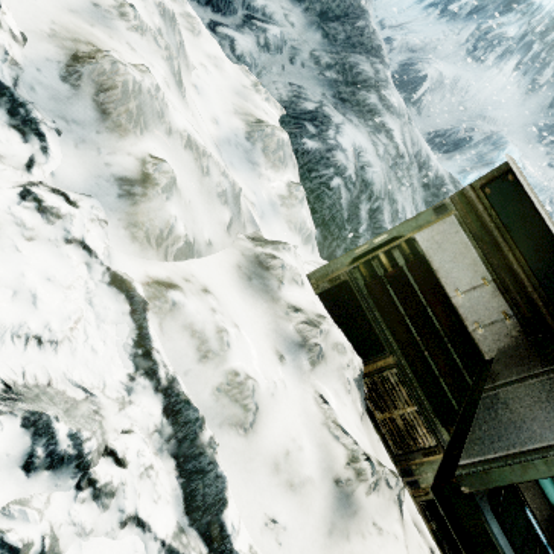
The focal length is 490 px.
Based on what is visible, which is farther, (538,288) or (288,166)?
(288,166)

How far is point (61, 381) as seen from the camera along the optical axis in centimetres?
359

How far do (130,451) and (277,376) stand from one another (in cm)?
274

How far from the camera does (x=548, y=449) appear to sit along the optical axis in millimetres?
3877

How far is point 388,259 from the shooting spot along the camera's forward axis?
7.84 m

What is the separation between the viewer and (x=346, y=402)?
718cm

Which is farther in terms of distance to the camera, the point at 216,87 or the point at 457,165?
the point at 457,165

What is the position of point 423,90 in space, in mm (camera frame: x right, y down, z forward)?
(7069, -9290, 25228)

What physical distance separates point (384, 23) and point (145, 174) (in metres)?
26.6

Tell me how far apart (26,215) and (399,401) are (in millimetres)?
6273

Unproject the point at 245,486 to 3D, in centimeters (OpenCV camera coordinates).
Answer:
(-35, 209, 492)

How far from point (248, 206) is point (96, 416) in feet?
18.9

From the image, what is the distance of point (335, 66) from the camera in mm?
14674

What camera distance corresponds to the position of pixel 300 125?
1184 cm

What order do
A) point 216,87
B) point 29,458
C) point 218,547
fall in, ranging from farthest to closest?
1. point 216,87
2. point 218,547
3. point 29,458

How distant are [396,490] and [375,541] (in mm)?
947

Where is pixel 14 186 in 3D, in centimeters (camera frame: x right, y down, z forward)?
(-234, -80, 402)

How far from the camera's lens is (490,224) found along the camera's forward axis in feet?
22.2

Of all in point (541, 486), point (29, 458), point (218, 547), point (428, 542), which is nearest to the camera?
point (29, 458)

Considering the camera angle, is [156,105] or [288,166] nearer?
[156,105]

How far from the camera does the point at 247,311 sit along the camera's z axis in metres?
6.58

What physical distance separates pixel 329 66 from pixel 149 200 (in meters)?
10.9

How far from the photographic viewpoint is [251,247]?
7.68m
